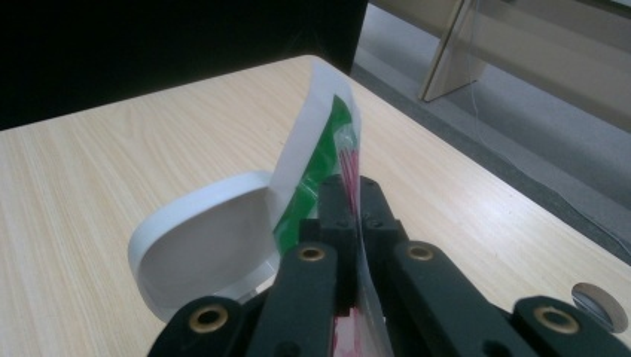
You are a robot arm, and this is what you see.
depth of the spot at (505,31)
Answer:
1.42 meters
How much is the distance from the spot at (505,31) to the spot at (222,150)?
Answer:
1.53 meters
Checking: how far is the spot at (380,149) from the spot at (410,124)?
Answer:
0.09 meters
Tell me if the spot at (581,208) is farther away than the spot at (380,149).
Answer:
yes
